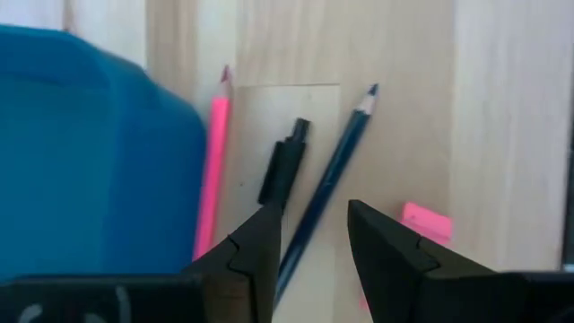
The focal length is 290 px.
- How far left/right must the TCP travel to sit in line with the pink eraser @ <431, 224>?
- Right 5 centimetres.
- How do I reposition the tool tip sideways and up or down so it's aimed at the pink pencil @ <221, 101>?
- Left 4 centimetres / up 4 centimetres.
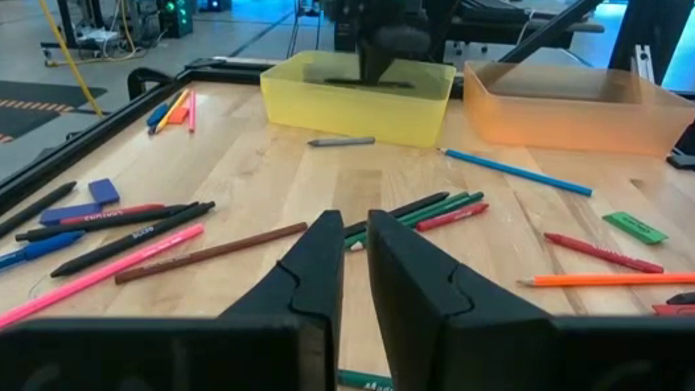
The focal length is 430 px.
- How far left/right must the TCP travel to sit in line with the pink pencil @ <97, 276>?
- Left 18 centimetres.
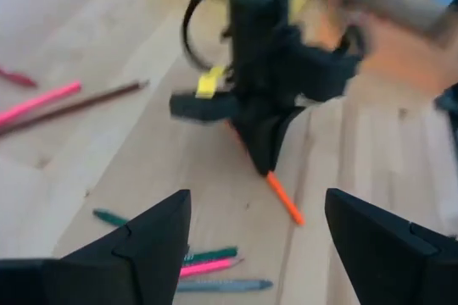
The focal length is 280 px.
- How far left/right must the TCP travel to sit in line with the pink stick @ <0, 119>?
- Left 23 centimetres.
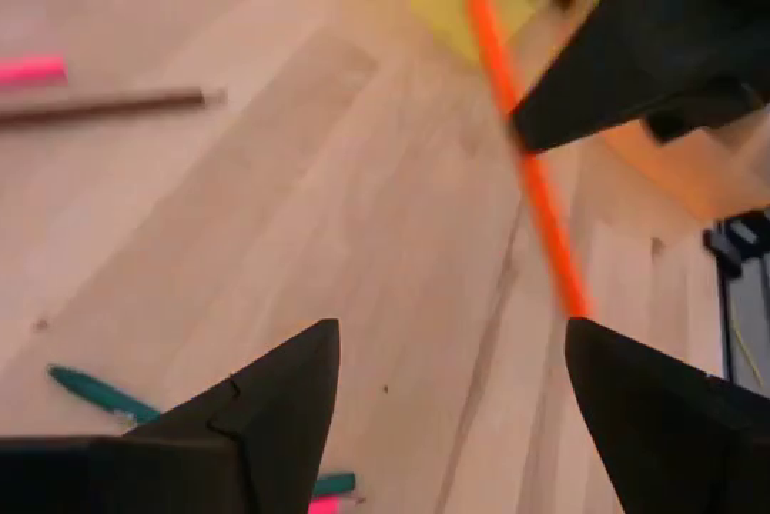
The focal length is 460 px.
- How far left/right must the TCP travel to sit in line with the pink stick @ <37, 69>?
- Left 19 centimetres.
